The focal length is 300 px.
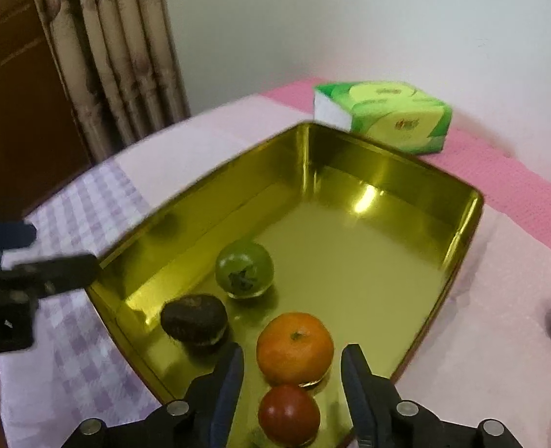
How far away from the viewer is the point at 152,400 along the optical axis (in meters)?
0.149

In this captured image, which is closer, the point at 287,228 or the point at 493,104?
the point at 287,228

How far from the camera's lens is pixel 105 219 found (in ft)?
0.911

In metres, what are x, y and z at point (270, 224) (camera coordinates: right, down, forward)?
(-0.004, 0.000, 0.244)

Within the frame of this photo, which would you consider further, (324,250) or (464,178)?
(464,178)

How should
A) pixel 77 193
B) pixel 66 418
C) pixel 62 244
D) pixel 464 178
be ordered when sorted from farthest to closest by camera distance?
pixel 77 193 > pixel 464 178 > pixel 62 244 > pixel 66 418

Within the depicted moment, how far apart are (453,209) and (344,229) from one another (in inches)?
3.65

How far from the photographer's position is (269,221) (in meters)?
0.247

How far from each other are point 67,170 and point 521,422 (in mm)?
1405

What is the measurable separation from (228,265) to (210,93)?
887 millimetres

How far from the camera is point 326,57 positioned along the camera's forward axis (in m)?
0.504

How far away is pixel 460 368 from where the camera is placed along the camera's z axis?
14.4 cm

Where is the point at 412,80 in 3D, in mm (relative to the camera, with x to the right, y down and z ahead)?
(205, -233, 396)

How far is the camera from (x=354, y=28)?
42.1cm

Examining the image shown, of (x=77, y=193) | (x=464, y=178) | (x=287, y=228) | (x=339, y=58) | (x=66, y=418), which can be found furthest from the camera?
(x=339, y=58)

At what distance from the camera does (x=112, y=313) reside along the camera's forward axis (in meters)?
0.180

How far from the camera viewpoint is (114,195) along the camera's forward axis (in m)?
0.309

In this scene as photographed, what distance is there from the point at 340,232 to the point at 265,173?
0.086m

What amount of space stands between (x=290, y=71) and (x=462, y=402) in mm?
643

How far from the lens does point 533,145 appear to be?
0.281 m

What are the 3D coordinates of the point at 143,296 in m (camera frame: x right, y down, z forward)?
(-0.099, 0.050, 0.203)

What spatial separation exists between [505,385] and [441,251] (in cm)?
11.4

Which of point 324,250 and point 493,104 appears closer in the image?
point 324,250
